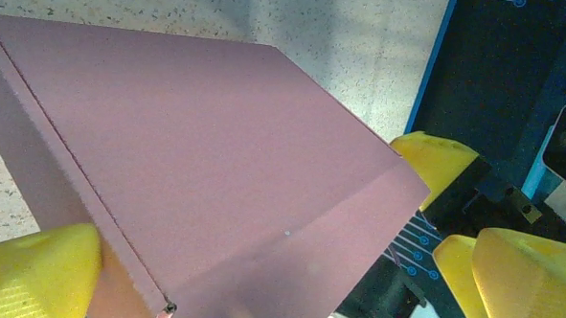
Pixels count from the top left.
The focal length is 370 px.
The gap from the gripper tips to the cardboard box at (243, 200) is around 35 millimeters.
